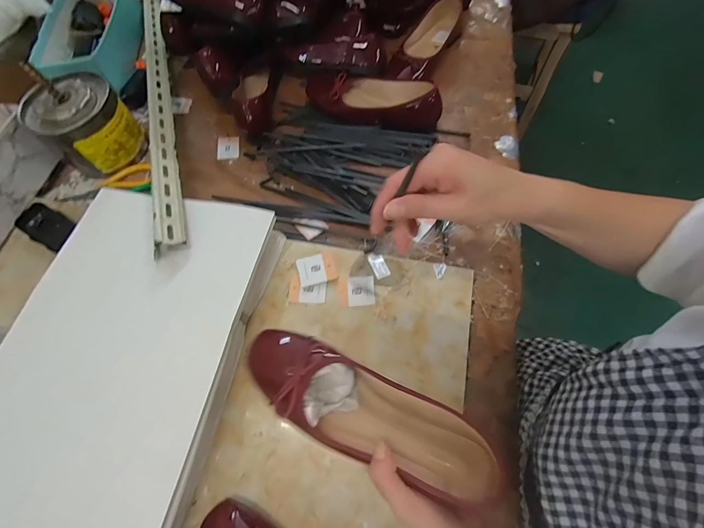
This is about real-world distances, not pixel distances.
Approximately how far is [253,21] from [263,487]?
70.8cm

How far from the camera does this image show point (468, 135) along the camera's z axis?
59.8cm

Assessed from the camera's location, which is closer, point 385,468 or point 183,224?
point 385,468

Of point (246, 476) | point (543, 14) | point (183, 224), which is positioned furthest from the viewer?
point (543, 14)

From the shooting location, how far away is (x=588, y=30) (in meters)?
1.102

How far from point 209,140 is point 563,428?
66.5 centimetres

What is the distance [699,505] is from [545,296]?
1121 mm

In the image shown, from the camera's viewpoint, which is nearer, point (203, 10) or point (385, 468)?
point (385, 468)

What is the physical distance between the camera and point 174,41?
26.21 inches

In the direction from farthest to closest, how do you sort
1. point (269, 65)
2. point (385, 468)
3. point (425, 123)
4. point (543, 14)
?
point (543, 14), point (269, 65), point (425, 123), point (385, 468)

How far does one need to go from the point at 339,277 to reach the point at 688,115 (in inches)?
79.96

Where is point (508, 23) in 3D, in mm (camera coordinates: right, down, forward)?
(338, -521, 736)

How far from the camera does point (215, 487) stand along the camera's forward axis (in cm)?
38.3

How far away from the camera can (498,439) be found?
15.70 inches

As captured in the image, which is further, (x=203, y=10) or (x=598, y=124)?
(x=598, y=124)

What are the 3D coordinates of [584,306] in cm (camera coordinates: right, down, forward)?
(78.7, 14.6, 115.2)

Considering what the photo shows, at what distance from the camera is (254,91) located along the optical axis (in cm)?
64.6

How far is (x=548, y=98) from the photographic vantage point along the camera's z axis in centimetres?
150.2

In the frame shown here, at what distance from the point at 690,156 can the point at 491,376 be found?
6.694 ft

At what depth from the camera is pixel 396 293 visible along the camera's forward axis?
466mm

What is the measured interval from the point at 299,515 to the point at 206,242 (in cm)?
33.6

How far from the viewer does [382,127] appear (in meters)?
0.585

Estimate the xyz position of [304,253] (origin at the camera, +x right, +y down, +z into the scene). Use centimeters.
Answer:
(-7.0, -1.5, 49.7)
